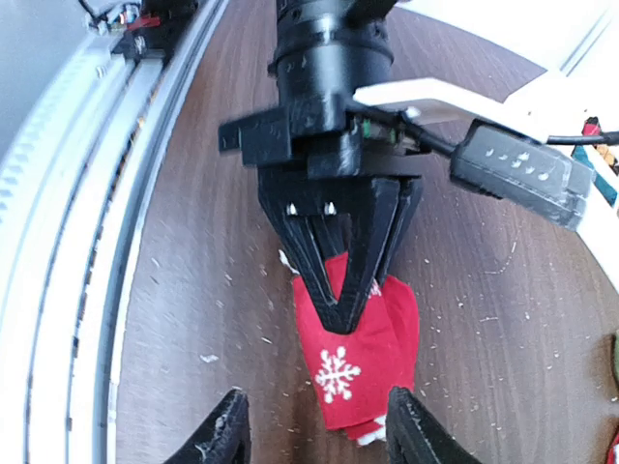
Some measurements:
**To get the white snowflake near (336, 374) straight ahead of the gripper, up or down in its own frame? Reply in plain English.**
To aim directly at the white snowflake near (336, 374), the end effector must shift, in its own frame, down.

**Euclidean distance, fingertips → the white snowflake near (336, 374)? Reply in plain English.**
The gap between the jaw tips and the white snowflake near (336, 374) is about 5.1 cm.

